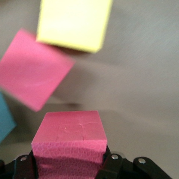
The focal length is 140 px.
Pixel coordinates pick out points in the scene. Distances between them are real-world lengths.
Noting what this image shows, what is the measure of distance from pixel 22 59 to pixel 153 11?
0.169 metres

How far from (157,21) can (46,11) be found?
141mm

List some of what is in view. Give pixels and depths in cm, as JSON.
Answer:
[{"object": "crimson block", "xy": [69, 143], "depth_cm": 11.0}]

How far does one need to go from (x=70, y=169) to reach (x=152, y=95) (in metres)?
0.154

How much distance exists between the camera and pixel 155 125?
0.737ft

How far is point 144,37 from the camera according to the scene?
0.193 m

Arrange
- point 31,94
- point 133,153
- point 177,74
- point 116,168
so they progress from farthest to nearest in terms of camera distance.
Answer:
point 133,153 > point 177,74 > point 31,94 > point 116,168

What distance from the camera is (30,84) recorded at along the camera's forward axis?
0.466ft

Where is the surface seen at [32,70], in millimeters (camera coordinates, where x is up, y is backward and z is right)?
(19, -139, -56)

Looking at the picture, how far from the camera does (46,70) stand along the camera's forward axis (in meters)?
0.139

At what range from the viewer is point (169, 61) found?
0.202 metres

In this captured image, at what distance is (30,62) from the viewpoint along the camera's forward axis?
0.137m

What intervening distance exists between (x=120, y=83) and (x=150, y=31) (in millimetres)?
77

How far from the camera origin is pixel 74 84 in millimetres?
204

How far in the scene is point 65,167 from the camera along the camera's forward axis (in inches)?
4.59

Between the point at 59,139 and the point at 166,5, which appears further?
the point at 166,5

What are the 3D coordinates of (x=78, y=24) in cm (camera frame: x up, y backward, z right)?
(5.9, -13.0, -1.0)

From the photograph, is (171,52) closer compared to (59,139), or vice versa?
(59,139)
